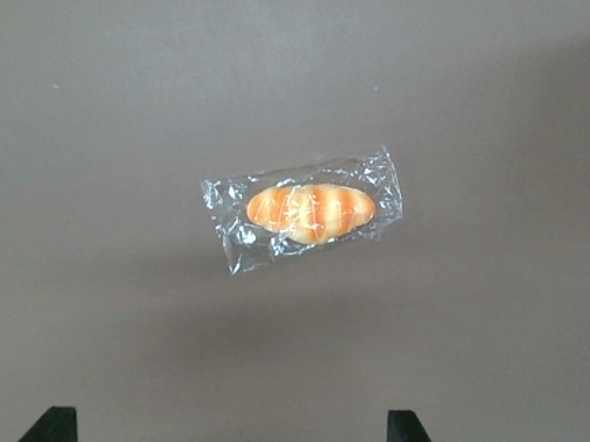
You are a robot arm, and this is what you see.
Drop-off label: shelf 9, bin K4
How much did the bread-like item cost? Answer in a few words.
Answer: Can't tell from the photo.
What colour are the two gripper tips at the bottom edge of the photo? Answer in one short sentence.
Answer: The gripper tips are black.
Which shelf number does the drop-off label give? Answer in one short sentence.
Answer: The label gives shelf 9.
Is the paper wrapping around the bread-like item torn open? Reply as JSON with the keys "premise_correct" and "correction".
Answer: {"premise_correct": false, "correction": "The wrapping is clear plastic, not paper."}
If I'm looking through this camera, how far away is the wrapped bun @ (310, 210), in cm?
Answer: 52.9 cm
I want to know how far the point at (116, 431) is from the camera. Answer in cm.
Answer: 58.1 cm
